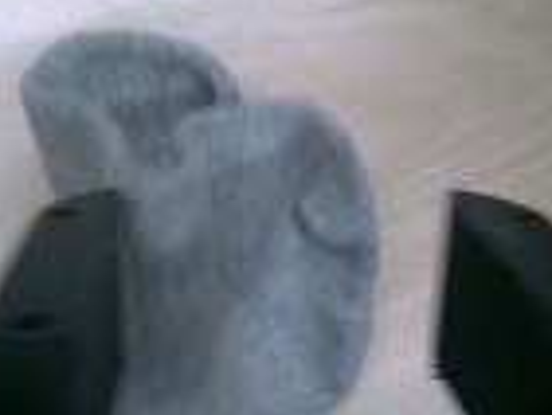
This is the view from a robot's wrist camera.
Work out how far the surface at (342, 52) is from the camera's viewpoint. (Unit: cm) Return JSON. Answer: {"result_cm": 17.8}
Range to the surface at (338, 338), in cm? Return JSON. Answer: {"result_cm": 16.9}
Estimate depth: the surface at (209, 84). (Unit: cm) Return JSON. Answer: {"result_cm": 16.8}
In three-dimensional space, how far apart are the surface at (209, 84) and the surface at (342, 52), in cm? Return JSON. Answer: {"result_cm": 2.9}
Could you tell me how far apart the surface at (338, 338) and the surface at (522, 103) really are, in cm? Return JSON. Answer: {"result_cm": 6.3}
